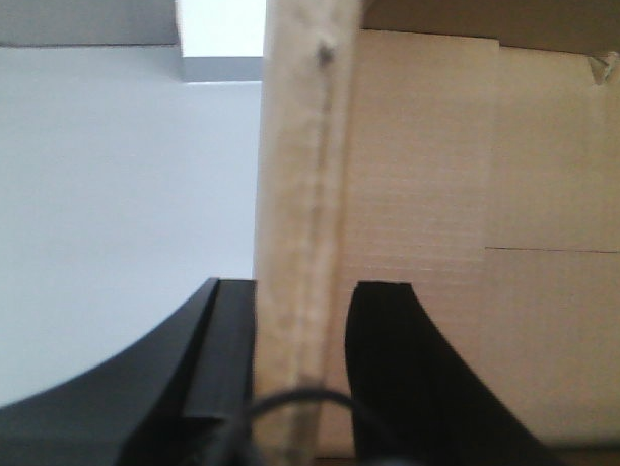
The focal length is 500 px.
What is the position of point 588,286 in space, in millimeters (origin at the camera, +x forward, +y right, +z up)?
(330, 179, -34)

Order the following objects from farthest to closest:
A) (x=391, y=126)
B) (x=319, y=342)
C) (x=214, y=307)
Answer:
1. (x=391, y=126)
2. (x=214, y=307)
3. (x=319, y=342)

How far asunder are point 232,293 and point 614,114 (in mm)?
331

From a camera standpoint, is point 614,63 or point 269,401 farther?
point 614,63

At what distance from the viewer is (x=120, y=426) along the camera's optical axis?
2.17 inches

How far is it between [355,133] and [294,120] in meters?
0.245

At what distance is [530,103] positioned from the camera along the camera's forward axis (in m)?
0.319

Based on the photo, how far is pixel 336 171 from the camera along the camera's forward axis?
6.6 cm

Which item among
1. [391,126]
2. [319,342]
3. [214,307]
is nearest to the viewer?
[319,342]

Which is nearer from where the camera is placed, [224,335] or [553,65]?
[224,335]

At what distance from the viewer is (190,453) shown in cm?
7.0

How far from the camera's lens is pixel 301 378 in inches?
2.91

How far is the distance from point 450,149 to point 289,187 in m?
0.261

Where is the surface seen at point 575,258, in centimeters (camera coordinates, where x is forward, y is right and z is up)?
(33.1, 17.2, -1.6)

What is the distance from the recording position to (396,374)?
0.084 m

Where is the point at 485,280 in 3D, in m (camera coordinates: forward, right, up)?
(0.322, 0.111, -0.030)

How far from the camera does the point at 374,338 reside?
9.3 centimetres

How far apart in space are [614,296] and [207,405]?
13.62 inches

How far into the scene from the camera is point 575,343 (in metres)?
0.328

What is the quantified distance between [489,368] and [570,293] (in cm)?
7.0

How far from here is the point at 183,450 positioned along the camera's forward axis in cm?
7.0

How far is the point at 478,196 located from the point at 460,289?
0.060 m

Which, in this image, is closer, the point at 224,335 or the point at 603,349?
the point at 224,335
